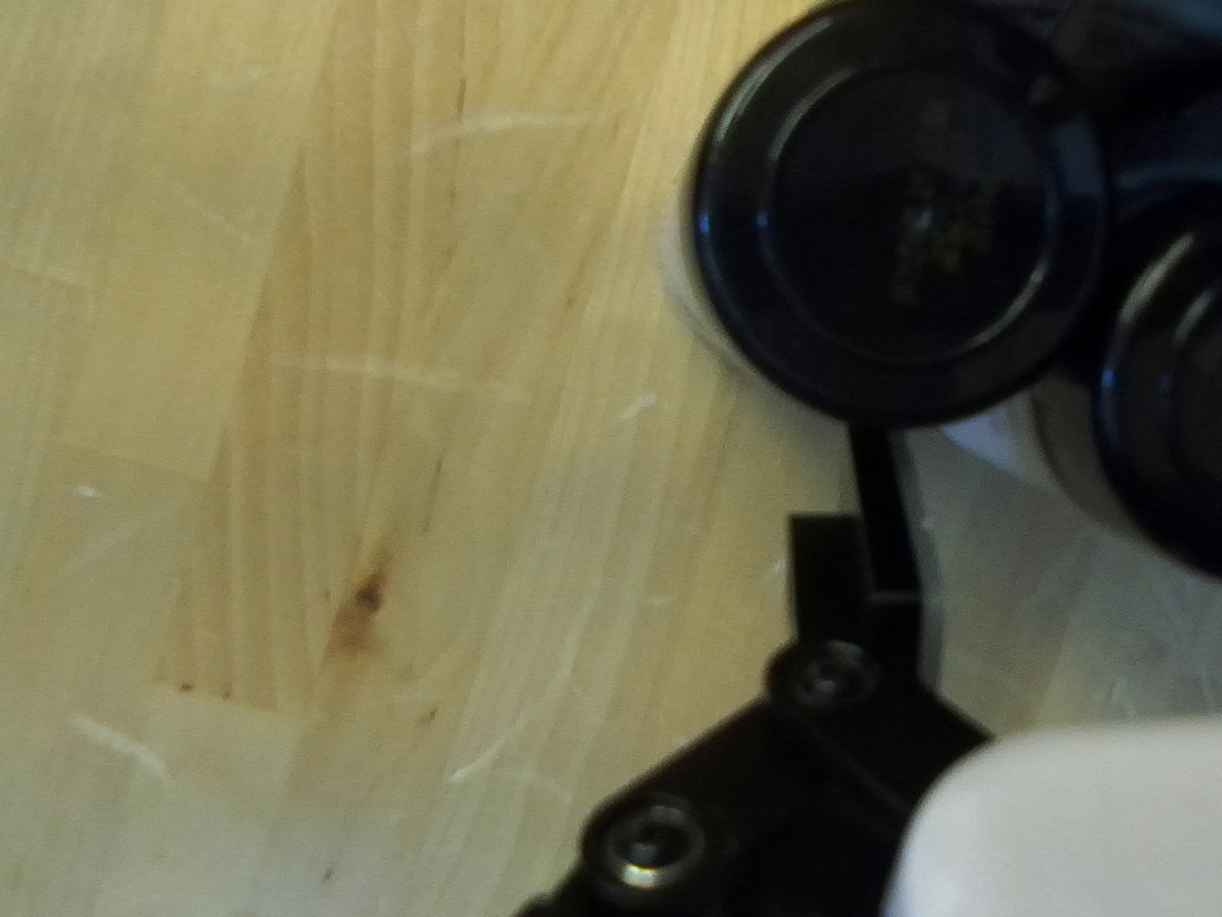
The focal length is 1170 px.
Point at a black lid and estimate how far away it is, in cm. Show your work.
Pixel: (896, 172)
Endpoints: (691, 208), (1105, 208)
Span in the image = 1105 - 691 = 414 px
Real span ~ 4.3 cm
Depth = focal length * real span / span in the image = 1170 * 4.3 / 414 = 12.2 cm
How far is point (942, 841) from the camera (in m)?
0.09
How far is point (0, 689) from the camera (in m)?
0.22
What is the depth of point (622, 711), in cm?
23.7
